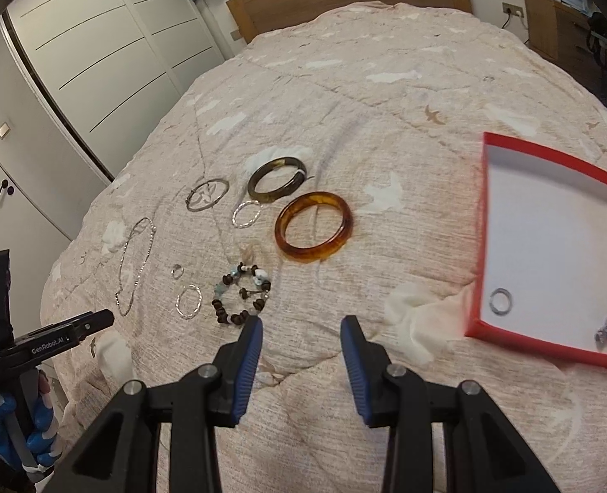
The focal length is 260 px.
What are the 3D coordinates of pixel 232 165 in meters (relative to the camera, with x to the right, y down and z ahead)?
(-0.108, -0.123, 0.370)

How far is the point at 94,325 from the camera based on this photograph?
0.179 meters

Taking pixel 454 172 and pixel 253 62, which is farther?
pixel 253 62

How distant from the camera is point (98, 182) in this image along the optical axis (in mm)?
864

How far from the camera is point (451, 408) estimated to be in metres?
0.057

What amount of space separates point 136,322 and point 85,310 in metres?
0.171

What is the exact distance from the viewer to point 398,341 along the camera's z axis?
15.8 cm

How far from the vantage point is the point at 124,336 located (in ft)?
0.855

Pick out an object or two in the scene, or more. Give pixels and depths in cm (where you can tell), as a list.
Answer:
- red box [489,241]
- bed [389,111]: 32.7 cm
- amber bangle [314,227]

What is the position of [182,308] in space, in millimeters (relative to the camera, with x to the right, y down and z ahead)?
(-136, 69, 260)

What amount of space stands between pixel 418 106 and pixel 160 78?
4.807 ft

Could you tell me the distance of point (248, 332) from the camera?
96mm

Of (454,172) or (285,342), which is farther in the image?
(454,172)

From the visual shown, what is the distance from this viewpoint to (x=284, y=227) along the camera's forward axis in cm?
25.6

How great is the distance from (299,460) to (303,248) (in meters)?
0.174

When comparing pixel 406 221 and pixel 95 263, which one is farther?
pixel 95 263

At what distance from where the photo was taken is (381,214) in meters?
0.226

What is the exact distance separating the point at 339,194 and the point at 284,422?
0.213 m
